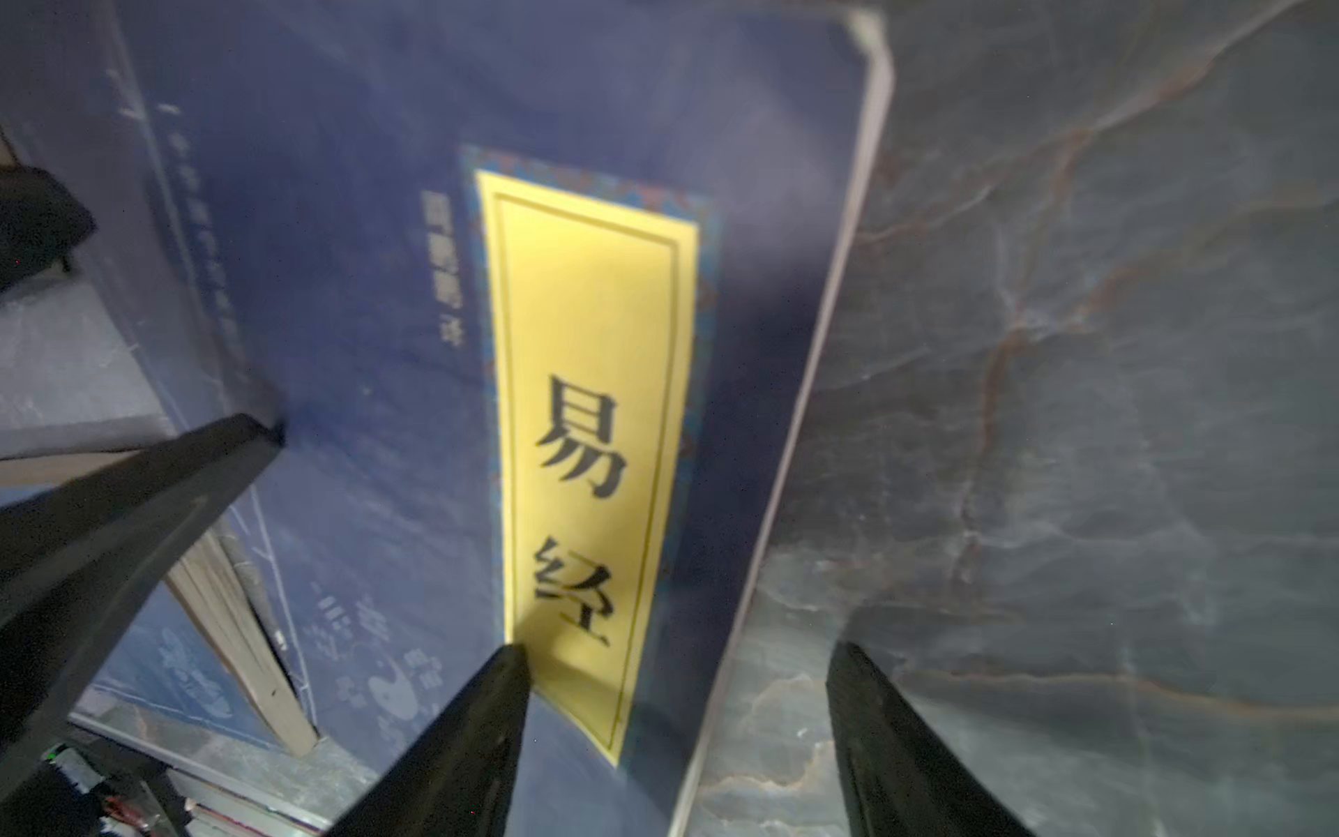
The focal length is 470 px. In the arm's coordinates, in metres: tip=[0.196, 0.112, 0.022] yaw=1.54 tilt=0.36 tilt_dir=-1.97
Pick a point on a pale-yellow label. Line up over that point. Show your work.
Pale-yellow label: at (593, 266)
Where the gripper would land: (697, 620)
Gap right in the image ≈ -0.010 m
Gap up in the image ≈ 0.075 m
Image right, in the arm's axes = (cos(yaw), sin(yaw)) = (cos(1.54), sin(1.54)) = (0.031, 1.000)
Image up, in the arm's axes = (-sin(yaw), cos(yaw)) = (-1.000, 0.031)
Move = gap right · image right + gap up · image up = -0.010 · (0.031, 1.000) + 0.075 · (-1.000, 0.031) = (-0.075, -0.008) m
Goal = tip + move = (0.196, 0.112) + (-0.075, -0.008) = (0.121, 0.104) m
Length of the move = √((-0.075)² + (-0.008)²) = 0.075 m
Lined up to begin with (within 0.02 m)? 0.075 ≥ 0.02, so no
